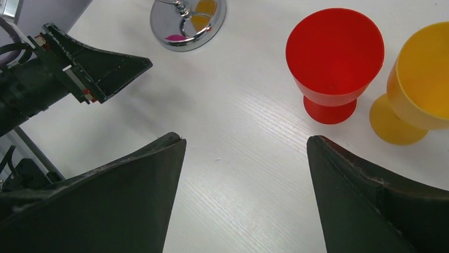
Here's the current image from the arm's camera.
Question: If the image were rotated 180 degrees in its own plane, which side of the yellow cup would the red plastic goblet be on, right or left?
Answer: Right.

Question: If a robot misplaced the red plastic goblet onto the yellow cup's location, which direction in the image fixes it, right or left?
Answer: Left.

